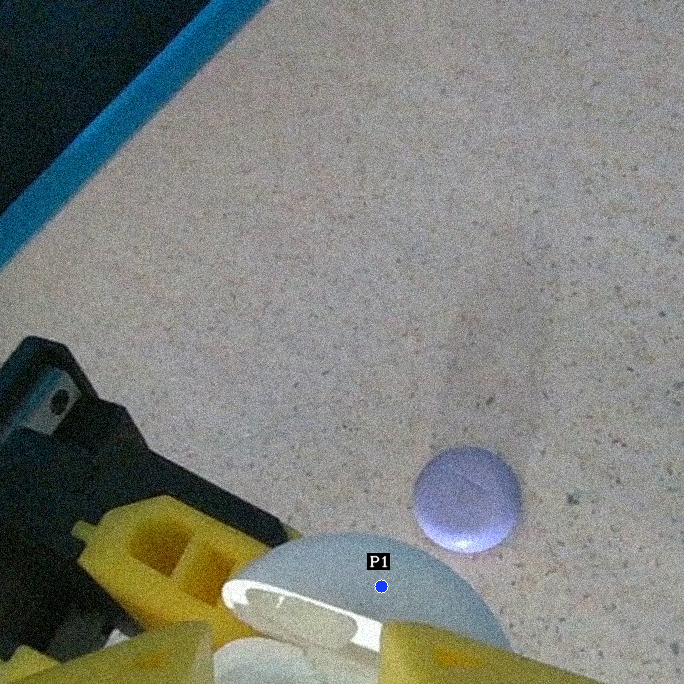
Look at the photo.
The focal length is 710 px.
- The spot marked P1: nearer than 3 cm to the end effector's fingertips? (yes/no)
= yes
